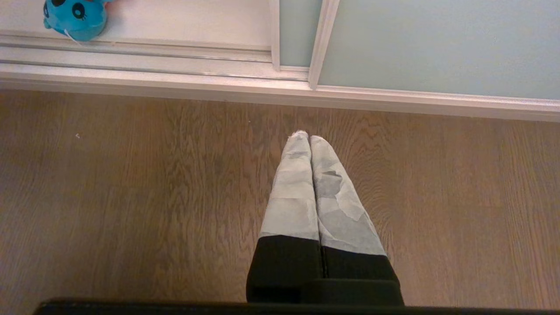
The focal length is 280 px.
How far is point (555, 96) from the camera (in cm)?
61.0
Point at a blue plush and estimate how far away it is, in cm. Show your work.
Position in the image: (75, 17)
Opposite edges: (43, 21), (106, 21)
Apparent span = 106 − 43 = 63 px
Real span ≈ 12.3 cm
Depth = focal length × real span / apparent span = 280 × 12.3 / 63 = 54.7 cm
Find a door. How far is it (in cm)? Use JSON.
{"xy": [437, 43], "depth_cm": 45.4}
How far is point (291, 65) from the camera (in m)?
0.618
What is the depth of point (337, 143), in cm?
68.9
